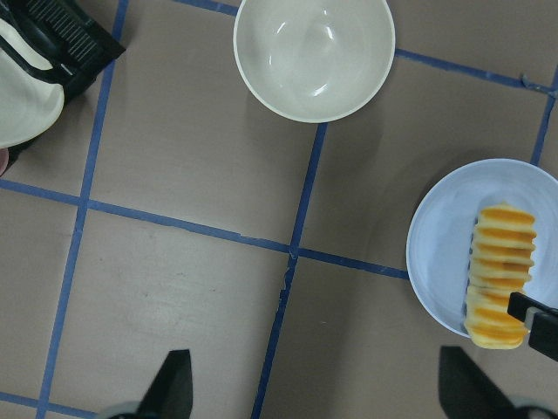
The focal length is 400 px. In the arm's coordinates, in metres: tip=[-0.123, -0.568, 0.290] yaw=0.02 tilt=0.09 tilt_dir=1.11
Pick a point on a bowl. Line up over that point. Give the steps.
Bowl: pixel (315, 58)
Going straight down, the gripper lands at: (283, 253)
Gap right in the image ≈ 0.038 m
Gap up in the image ≈ 0.211 m
Image right, in the arm's axes = (cos(yaw), sin(yaw)) = (cos(0.02), sin(0.02)) = (1.000, 0.020)
Image up, in the arm's axes = (-sin(yaw), cos(yaw)) = (-0.020, 1.000)
Move = gap right · image right + gap up · image up = 0.038 · (1.000, 0.020) + 0.211 · (-0.020, 1.000) = (0.034, 0.212) m
Goal = tip + move = (-0.123, -0.568) + (0.034, 0.212) = (-0.089, -0.356) m
Length of the move = √(0.034² + 0.212²) = 0.215 m
Lined up before the move (within 0.02 m)? 0.215 ≥ 0.02, so no
